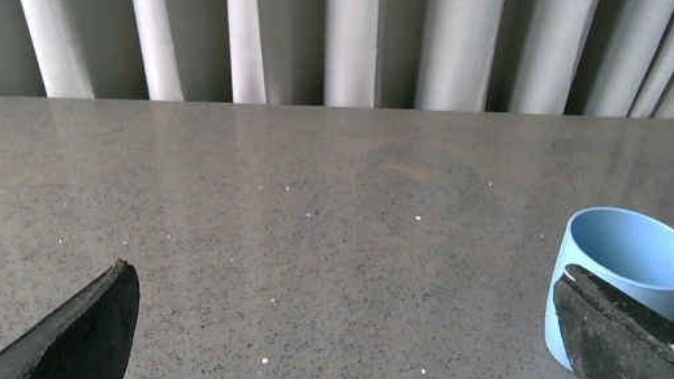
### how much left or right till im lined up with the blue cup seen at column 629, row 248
22.7cm right

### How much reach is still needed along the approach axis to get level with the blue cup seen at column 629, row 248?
approx. 20.8cm

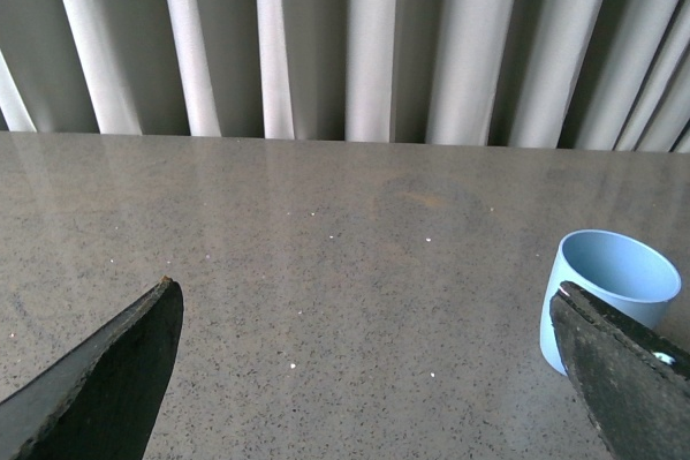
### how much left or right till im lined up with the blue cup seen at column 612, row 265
22.3cm right

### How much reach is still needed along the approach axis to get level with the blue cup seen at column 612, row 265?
approx. 20.9cm

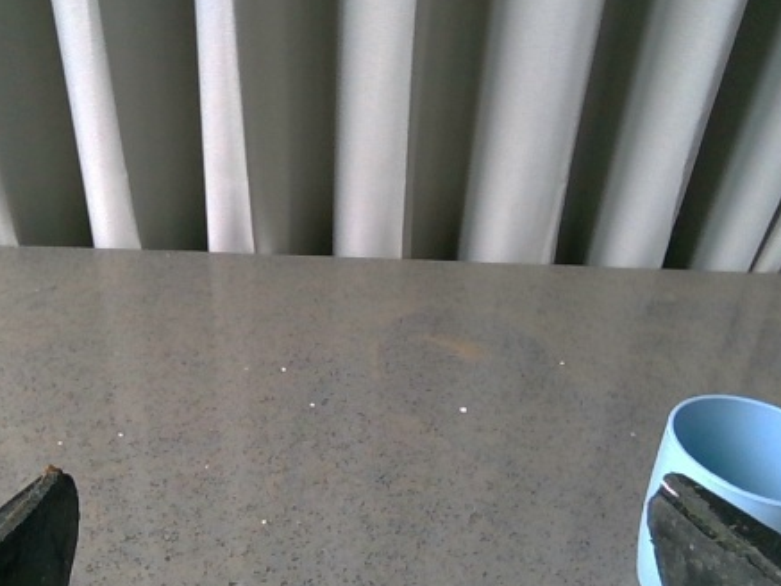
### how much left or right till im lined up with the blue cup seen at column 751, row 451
22.7cm right

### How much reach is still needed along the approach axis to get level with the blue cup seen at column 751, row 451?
approx. 20.9cm

